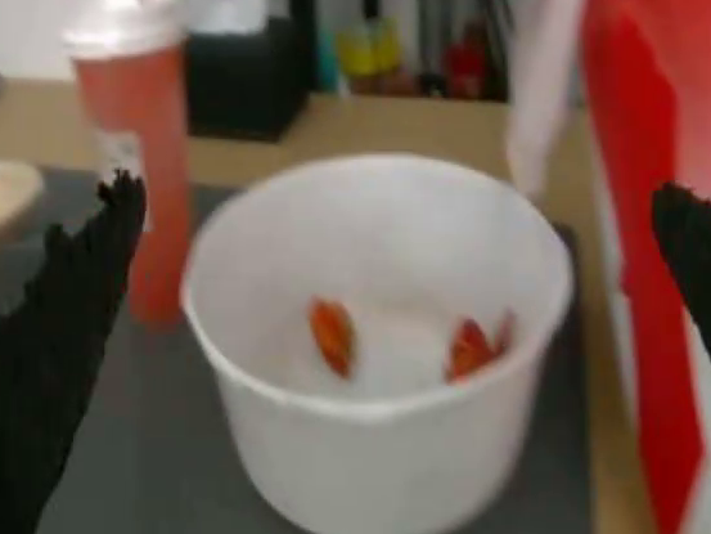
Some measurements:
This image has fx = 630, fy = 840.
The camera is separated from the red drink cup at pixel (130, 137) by 44.2 centimetres.
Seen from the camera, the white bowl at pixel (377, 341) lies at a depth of 48.1 centimetres.
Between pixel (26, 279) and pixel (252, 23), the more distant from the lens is pixel (252, 23).
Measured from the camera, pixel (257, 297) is 45.2 centimetres away.
